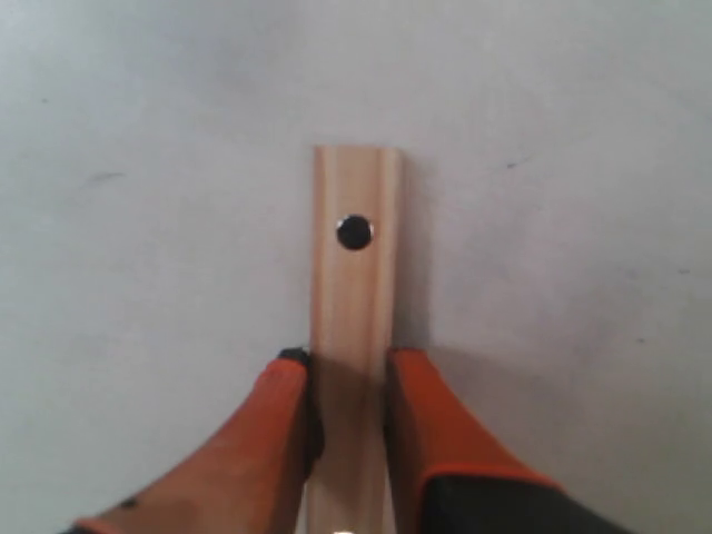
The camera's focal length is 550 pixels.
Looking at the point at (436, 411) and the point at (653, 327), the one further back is the point at (653, 327).
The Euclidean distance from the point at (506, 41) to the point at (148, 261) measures 90 mm.
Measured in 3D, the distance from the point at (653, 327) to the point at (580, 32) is 69 mm.
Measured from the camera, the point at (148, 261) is 123 mm away.
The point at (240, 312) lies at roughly 126 mm from the camera.
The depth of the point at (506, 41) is 112 mm.
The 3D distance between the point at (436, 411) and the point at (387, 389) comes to 13 mm.
